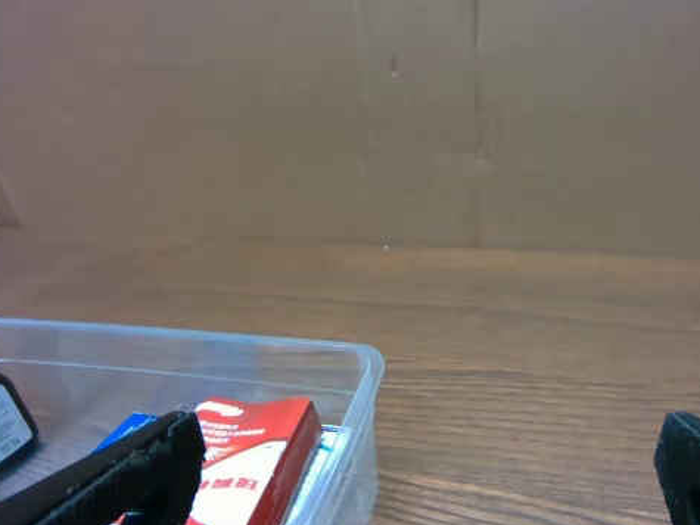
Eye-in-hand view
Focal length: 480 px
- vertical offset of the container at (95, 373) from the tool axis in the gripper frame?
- down by 14.3 centimeters
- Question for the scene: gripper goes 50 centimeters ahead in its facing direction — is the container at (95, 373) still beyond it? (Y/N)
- N
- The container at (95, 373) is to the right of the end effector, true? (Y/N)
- N
